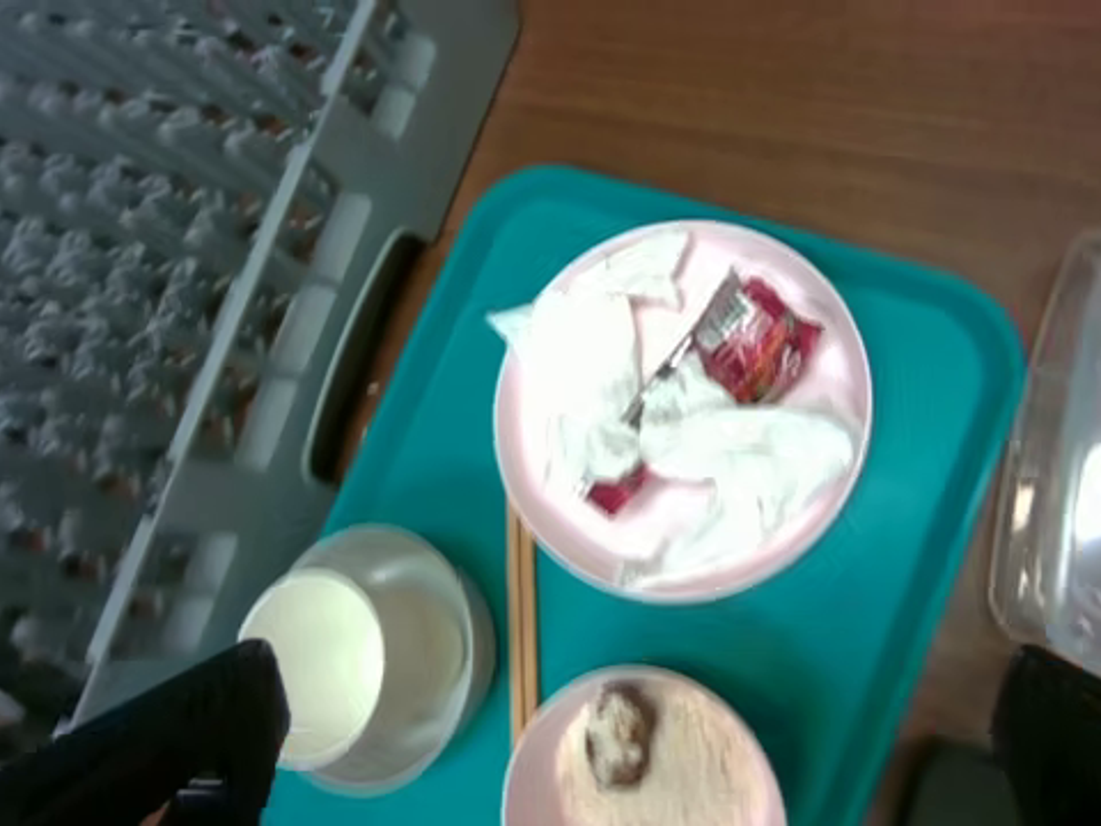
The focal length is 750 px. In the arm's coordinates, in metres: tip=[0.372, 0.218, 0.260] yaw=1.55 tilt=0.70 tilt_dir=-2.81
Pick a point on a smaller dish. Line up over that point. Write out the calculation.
Smaller dish: at (666, 769)
Spot straight below the gripper: (794, 608)
Gap right in the image: about -0.055 m
Gap up in the image: about -0.068 m
Image right, in the arm's axes = (cos(yaw), sin(yaw)) = (cos(1.55), sin(1.55)) = (0.021, 1.000)
Image up, in the arm's axes = (-sin(yaw), cos(yaw)) = (-1.000, 0.021)
Move = gap right * image right + gap up * image up = -0.055 * (0.021, 1.000) + (-0.068) * (-1.000, 0.021) = (0.067, -0.056) m
Goal = tip + move = (0.372, 0.218) + (0.067, -0.056) = (0.439, 0.162) m
Distance to move = sqrt(0.067^2 + (-0.056)^2) = 0.087 m
Lined up before moving (within 0.02 m)? 0.087 >= 0.02, so no
